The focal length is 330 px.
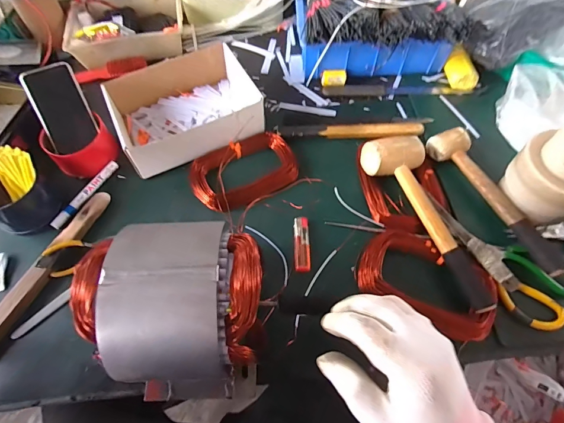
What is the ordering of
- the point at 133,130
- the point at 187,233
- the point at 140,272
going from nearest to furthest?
the point at 140,272
the point at 187,233
the point at 133,130

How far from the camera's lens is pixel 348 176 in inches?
23.57

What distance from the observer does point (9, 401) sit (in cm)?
41.2

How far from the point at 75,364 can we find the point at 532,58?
0.891 metres

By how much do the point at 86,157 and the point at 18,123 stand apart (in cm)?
15.0

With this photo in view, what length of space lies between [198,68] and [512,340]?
67.6cm

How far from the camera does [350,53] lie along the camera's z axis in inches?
25.64

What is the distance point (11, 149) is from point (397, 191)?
60.9 cm

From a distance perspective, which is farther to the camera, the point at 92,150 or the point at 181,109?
the point at 181,109

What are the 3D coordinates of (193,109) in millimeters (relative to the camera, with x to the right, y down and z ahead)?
(-174, -199, 642)

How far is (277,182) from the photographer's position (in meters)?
0.558

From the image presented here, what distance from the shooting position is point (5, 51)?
70.2 cm

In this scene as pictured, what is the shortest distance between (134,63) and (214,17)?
0.214 m

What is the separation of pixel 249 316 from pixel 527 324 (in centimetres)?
39.6

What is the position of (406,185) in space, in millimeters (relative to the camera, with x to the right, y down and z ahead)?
(191, -41, 528)

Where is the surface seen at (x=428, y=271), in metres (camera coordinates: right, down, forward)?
(0.220, 0.091, 0.515)

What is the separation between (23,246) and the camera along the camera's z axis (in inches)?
20.20

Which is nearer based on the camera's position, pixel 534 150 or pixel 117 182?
pixel 534 150

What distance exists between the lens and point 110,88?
0.580 metres

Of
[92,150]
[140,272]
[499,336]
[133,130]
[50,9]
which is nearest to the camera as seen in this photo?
[140,272]

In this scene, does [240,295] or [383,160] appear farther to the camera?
[383,160]

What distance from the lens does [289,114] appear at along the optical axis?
25.99 inches

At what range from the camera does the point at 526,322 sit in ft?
1.507
